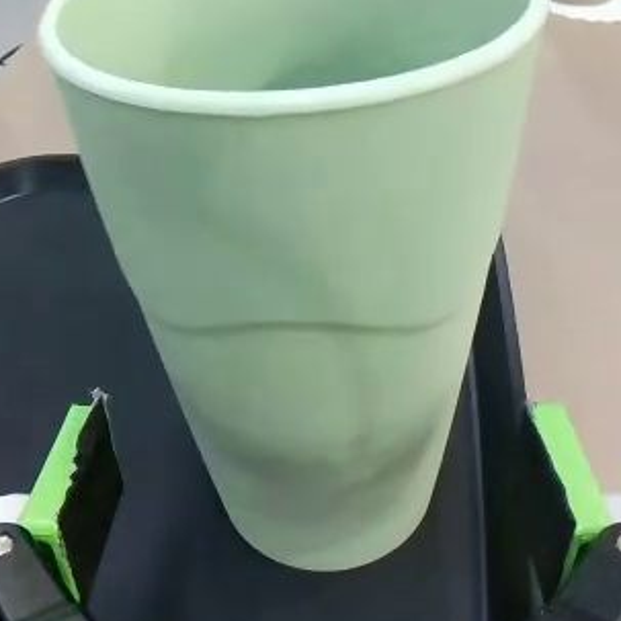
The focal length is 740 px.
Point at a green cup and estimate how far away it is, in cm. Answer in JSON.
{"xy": [333, 60], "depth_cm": 17.1}
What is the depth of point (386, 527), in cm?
18.6
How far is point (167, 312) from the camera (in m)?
0.13
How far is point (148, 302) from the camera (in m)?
0.13
